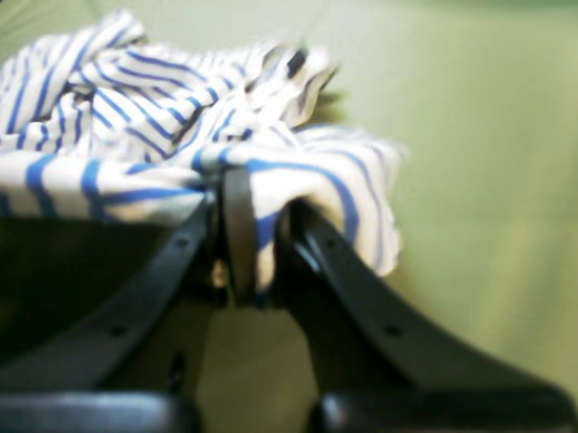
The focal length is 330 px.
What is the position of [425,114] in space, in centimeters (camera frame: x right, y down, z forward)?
(11.3, -8.5, 28.7)

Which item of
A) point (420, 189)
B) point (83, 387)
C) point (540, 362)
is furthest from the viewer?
point (420, 189)

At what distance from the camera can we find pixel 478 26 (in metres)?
0.324

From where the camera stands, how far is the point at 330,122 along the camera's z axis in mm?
294

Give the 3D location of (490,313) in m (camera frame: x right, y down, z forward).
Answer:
(0.122, 0.059, 0.212)

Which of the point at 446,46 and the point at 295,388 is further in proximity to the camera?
the point at 446,46

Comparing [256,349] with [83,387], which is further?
[256,349]

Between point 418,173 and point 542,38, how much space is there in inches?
7.16

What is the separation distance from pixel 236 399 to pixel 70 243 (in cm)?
18.4

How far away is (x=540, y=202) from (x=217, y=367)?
0.245m

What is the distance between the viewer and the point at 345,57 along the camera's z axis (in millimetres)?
328

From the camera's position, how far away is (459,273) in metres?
0.225

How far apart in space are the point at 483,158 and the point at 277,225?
224 mm

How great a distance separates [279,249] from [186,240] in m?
0.028

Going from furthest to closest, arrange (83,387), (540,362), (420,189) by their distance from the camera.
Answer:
(420,189) > (540,362) > (83,387)

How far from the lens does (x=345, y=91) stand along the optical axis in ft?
1.011

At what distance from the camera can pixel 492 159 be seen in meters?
0.261

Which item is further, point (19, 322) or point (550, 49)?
point (550, 49)

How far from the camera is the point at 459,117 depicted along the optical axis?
0.282 metres

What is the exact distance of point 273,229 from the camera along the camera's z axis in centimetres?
10.0

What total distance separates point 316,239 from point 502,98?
0.910 feet

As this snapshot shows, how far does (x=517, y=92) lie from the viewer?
28.7cm

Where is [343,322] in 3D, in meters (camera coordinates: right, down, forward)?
(0.011, 0.021, 0.066)
